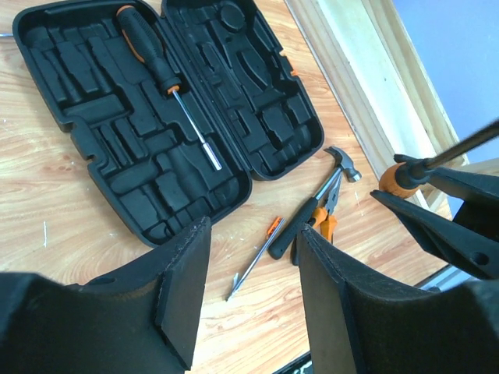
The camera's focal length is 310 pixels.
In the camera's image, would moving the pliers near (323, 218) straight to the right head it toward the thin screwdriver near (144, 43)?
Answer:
no
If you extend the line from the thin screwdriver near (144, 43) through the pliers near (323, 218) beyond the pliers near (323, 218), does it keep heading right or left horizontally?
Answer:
right
